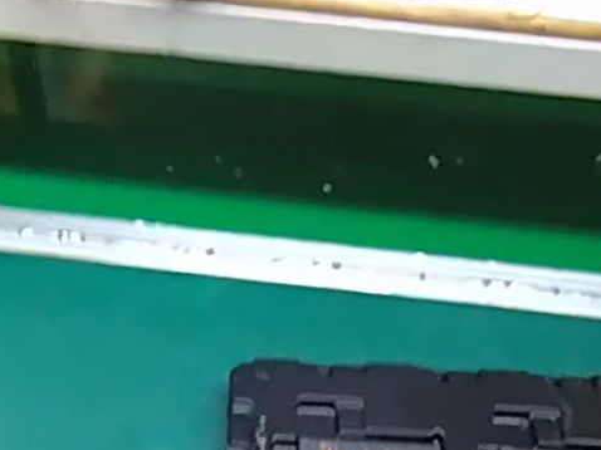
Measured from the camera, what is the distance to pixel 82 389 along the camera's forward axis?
21.01 inches

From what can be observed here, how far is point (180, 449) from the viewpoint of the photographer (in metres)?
0.517

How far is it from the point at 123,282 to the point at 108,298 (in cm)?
1.8

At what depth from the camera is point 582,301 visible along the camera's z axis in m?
0.645

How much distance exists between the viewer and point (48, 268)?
598mm

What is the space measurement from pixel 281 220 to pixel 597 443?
0.290 meters

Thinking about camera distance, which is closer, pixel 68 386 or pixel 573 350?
pixel 68 386

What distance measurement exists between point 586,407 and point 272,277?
0.788ft

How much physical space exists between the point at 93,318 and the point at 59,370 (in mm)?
42

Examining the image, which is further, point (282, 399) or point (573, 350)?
point (573, 350)

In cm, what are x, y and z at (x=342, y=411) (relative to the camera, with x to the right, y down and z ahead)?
(2.5, 11.5, 51.3)

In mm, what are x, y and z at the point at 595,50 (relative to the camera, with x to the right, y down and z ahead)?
(182, -108, 506)

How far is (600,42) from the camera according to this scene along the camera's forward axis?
499 mm

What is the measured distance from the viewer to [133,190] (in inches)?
26.26

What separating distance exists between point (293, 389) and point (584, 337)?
8.90 inches

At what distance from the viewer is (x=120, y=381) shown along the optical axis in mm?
539

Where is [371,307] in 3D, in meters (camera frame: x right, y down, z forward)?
(0.051, 0.060, 0.607)

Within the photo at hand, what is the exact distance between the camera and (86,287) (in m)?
0.582

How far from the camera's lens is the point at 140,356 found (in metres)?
0.549

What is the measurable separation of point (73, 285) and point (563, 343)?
35.4 cm
